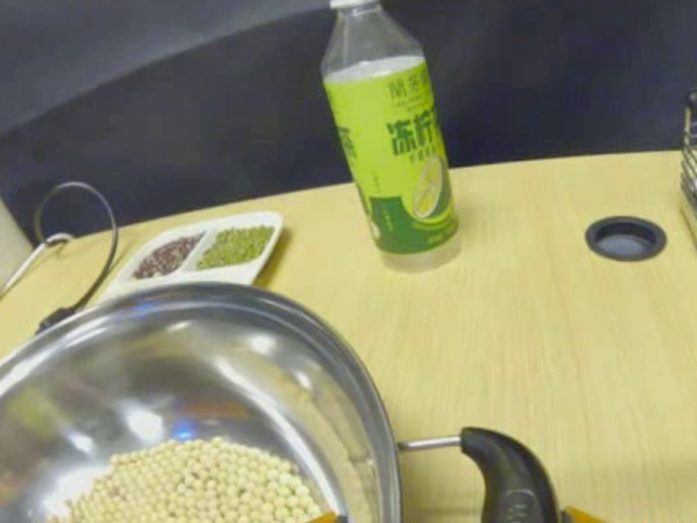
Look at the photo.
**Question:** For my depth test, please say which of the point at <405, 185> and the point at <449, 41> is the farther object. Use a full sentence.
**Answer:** Measured from the camera, the farther of the point at <405, 185> and the point at <449, 41> is the point at <449, 41>.

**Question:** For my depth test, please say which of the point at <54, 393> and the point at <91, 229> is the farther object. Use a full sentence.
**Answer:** Measured from the camera, the farther of the point at <54, 393> and the point at <91, 229> is the point at <91, 229>.

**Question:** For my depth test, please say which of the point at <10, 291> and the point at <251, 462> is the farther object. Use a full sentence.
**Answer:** Measured from the camera, the farther of the point at <10, 291> and the point at <251, 462> is the point at <10, 291>.

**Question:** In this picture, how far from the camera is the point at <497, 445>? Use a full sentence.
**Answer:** Relative to the camera, the point at <497, 445> sits at a depth of 13.8 centimeters.

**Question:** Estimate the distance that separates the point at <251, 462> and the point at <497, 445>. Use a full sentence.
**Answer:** The estimated distance from the point at <497, 445> to the point at <251, 462> is 14.1 centimeters.

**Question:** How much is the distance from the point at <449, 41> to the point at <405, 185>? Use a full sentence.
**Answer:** In the real scene, the point at <449, 41> and the point at <405, 185> are separated by 31.0 centimeters, point to point.

